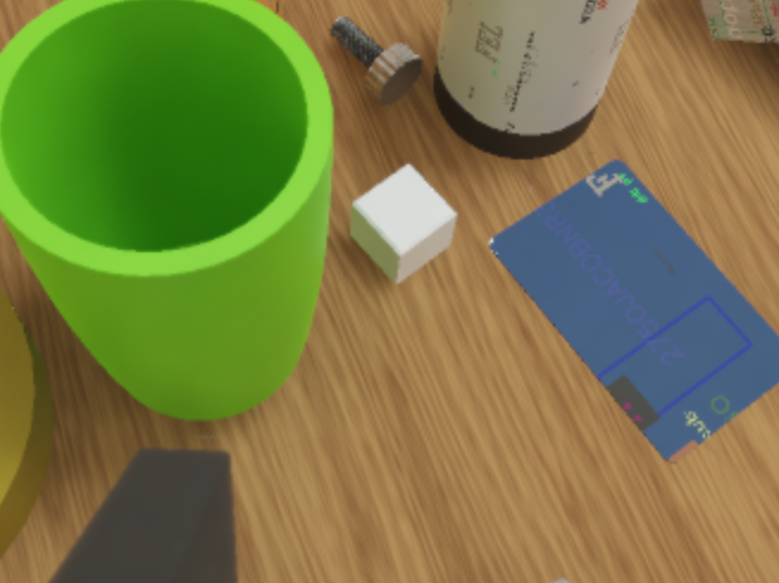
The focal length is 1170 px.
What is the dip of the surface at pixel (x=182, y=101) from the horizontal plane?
approx. 88 deg
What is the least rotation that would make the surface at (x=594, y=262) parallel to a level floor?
approx. 0 deg
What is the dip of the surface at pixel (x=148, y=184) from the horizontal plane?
approx. 85 deg
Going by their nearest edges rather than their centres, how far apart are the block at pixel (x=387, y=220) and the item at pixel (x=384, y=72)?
approx. 3.0 cm
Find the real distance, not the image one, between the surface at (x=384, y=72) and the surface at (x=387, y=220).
approx. 5.3 cm
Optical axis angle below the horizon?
approx. 65 deg
